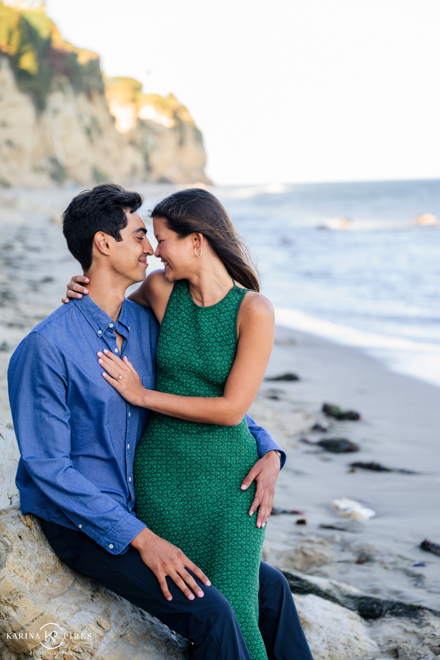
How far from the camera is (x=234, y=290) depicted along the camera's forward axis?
98.9 inches

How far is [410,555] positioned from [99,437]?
7.89 feet

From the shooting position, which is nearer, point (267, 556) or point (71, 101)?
point (267, 556)

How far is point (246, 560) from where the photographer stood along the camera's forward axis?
212 centimetres

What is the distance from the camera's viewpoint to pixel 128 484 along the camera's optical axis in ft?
7.47

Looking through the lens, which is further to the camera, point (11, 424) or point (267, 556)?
point (267, 556)

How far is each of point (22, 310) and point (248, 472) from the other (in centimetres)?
569

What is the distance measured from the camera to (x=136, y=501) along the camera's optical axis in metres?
2.32

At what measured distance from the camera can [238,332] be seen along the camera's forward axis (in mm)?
2438

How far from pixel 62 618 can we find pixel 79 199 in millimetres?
1551

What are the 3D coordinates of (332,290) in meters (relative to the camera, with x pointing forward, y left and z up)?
(14.62, -2.82, 0.99)

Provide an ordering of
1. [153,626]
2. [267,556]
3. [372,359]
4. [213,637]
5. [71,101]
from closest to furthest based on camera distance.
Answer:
[213,637] → [153,626] → [267,556] → [372,359] → [71,101]

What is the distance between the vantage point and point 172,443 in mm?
2311

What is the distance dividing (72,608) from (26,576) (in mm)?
187

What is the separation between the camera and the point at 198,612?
6.08ft

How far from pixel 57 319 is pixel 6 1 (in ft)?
118

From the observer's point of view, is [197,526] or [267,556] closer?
[197,526]

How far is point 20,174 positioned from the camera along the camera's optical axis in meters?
28.2

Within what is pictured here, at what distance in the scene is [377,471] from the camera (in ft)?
15.8

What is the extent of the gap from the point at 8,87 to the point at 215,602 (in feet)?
98.8

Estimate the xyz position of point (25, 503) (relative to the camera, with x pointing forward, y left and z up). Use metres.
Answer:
(2.10, 0.70, -0.63)

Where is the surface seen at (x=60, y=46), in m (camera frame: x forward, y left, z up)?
(33.50, 9.15, 16.29)

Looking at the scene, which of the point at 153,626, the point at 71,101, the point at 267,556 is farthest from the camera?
the point at 71,101
